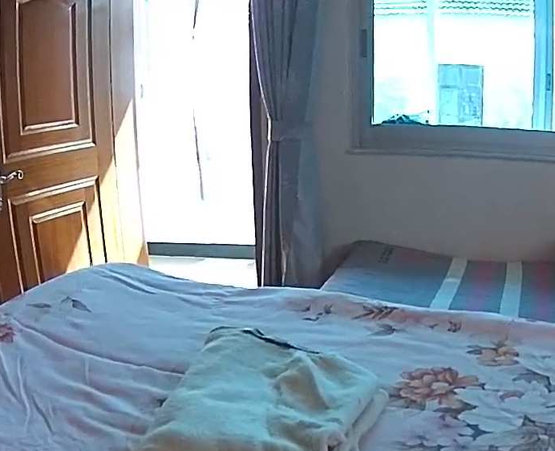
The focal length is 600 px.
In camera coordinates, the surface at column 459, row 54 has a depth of 2350mm.
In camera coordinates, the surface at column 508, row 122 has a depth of 2321mm.
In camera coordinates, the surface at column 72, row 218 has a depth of 2670mm.
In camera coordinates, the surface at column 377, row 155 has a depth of 2408mm.
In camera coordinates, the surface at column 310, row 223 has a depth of 2430mm.
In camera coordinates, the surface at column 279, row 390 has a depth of 620mm.
